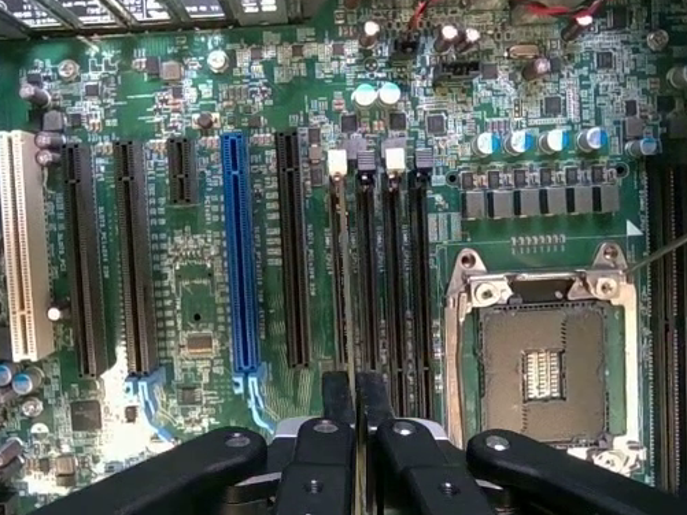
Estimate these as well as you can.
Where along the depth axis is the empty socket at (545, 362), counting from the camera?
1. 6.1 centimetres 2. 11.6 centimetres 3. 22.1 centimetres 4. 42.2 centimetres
3. 22.1 centimetres
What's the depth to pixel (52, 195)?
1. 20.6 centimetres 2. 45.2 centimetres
1. 20.6 centimetres
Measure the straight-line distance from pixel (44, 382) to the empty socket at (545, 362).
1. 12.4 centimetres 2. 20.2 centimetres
2. 20.2 centimetres
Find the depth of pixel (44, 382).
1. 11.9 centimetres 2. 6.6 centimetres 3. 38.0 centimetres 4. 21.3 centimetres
4. 21.3 centimetres
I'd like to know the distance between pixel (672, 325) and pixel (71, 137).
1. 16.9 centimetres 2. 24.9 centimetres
2. 24.9 centimetres
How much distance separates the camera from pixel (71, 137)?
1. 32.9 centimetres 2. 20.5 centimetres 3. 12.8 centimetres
2. 20.5 centimetres
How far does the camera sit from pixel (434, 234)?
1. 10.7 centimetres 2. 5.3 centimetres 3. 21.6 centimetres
3. 21.6 centimetres
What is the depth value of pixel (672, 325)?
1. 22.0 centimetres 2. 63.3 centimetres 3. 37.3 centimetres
1. 22.0 centimetres
